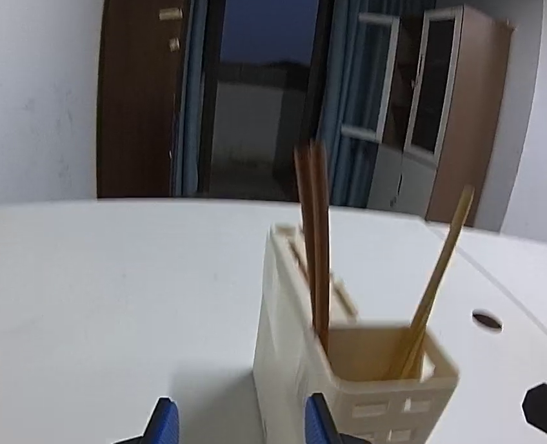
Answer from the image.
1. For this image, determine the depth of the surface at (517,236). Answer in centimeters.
Roughly 223 centimetres
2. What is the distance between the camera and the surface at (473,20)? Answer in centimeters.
Roughly 199 centimetres
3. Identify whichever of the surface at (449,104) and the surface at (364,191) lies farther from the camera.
The surface at (364,191)
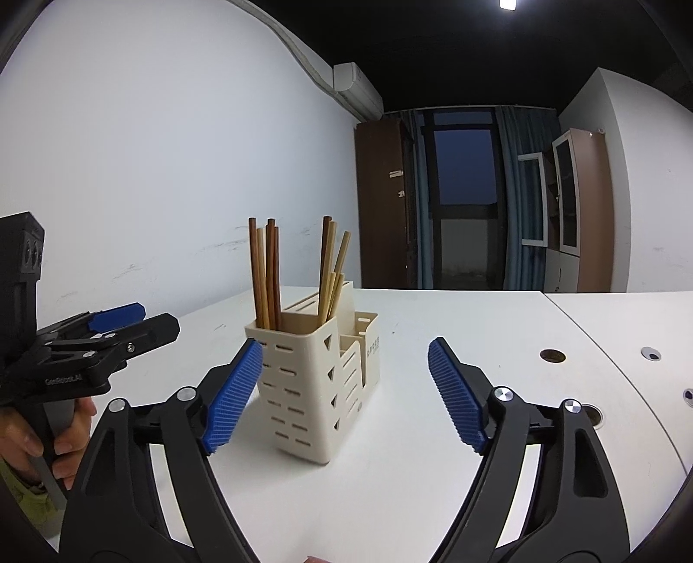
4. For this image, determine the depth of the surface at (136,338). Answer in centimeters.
Roughly 10 centimetres
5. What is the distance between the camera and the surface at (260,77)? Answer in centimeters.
Roughly 113 centimetres
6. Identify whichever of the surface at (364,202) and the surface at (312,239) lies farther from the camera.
The surface at (364,202)
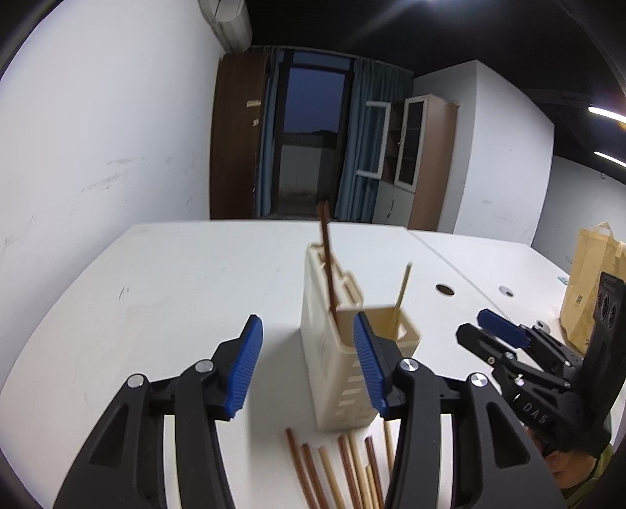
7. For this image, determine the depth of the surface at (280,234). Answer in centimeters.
Roughly 81 centimetres
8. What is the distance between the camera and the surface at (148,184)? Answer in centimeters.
Roughly 97 centimetres
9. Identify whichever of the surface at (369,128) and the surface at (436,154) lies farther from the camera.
The surface at (369,128)
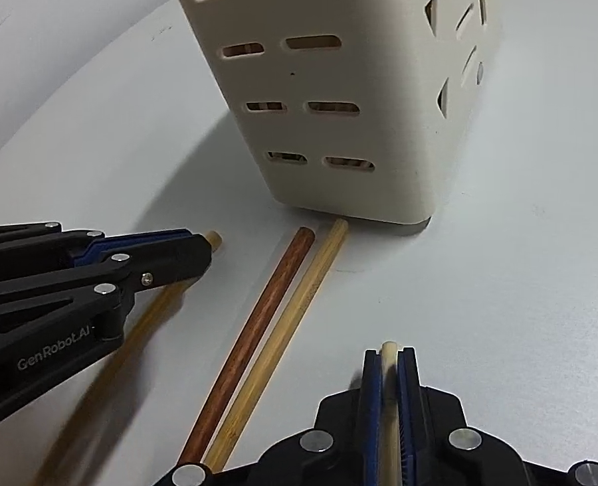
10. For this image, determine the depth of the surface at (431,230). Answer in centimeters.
Roughly 18 centimetres
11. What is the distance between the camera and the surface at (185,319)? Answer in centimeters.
Roughly 19 centimetres
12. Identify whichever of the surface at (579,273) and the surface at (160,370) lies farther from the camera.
The surface at (160,370)
